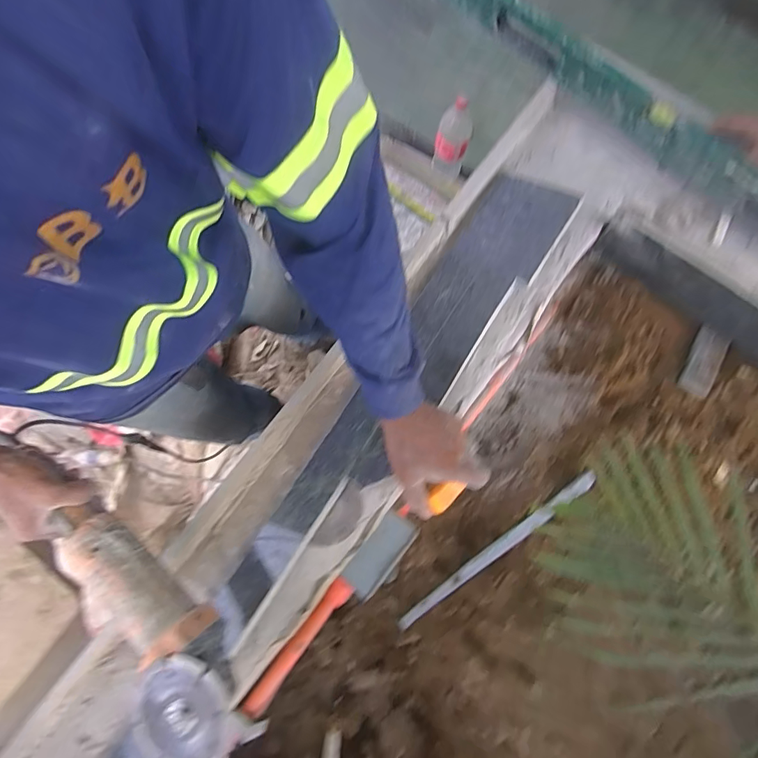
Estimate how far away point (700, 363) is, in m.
0.689
